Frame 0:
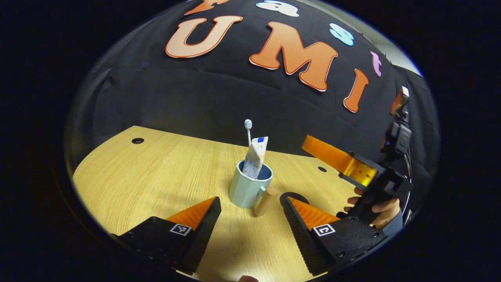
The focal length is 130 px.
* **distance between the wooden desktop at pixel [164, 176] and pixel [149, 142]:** 24.1 centimeters
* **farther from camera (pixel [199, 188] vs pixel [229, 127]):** pixel [229, 127]
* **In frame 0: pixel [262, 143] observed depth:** 24.0 centimeters
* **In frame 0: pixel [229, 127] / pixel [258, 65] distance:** 32.9 centimeters
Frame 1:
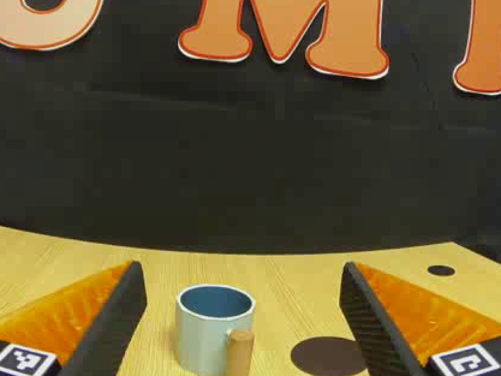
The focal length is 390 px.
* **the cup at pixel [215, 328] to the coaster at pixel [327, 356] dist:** 17.4 centimeters
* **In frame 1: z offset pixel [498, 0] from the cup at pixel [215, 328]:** 19.2 centimeters
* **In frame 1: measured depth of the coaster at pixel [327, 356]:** 45.2 centimeters
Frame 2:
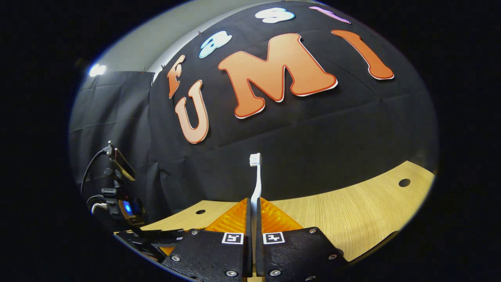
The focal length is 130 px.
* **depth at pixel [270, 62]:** 36.5 centimeters
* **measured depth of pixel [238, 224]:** 8.8 centimeters
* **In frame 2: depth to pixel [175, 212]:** 68.5 centimeters
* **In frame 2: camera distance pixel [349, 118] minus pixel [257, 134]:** -16.9 centimeters
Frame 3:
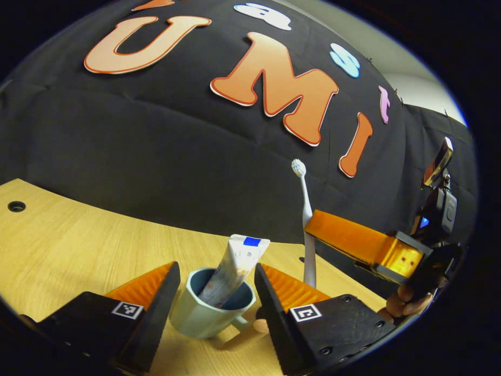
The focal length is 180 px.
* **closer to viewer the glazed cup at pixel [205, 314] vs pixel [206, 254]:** the glazed cup at pixel [205, 314]
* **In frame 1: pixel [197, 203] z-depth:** 70.5 centimeters
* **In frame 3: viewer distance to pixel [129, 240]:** 29.2 centimeters
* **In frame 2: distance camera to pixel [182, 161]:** 72.7 centimeters
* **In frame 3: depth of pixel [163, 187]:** 38.6 centimeters
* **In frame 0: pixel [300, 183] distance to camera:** 41.9 centimeters
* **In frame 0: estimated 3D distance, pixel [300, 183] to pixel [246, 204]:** 26.0 centimeters
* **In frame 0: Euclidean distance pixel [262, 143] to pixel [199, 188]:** 20.7 centimeters
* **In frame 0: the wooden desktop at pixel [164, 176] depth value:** 26.8 centimeters
